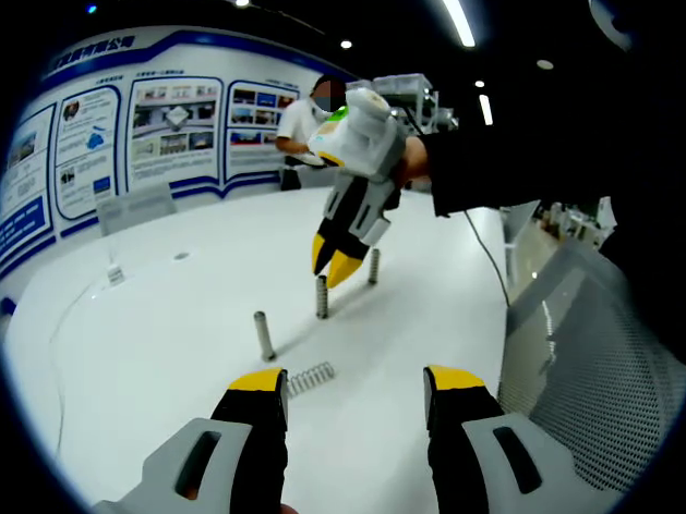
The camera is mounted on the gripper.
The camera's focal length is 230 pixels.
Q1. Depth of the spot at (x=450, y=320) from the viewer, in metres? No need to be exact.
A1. I'd say 0.29 metres.

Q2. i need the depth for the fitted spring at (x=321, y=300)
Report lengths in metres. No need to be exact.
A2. It's roughly 0.28 metres from the lens.

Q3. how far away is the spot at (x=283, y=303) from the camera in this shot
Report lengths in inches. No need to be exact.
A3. Depth: 12 inches.

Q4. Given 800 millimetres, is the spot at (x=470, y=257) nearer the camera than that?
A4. yes

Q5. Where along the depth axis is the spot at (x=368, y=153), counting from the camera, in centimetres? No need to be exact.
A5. Approximately 18 centimetres.

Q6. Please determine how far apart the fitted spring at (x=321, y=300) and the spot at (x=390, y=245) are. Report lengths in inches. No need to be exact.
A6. Just about 12 inches.

